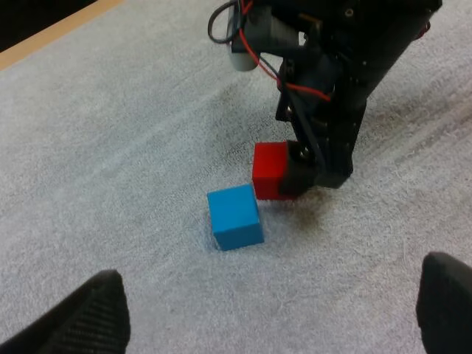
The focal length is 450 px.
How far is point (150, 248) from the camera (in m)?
0.403
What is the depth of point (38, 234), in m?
0.428
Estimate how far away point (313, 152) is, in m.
0.325
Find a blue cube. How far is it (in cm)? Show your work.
Pixel: (234, 217)
Endpoints: (227, 188), (241, 247)
Apparent size = sqrt((241 - 227)^2 + (247 - 188)^2) = 61 px
Actual size ≈ 5.2 cm
Depth = focal length * actual size / apparent size = 450 * 5.2 / 61 = 38.4 cm
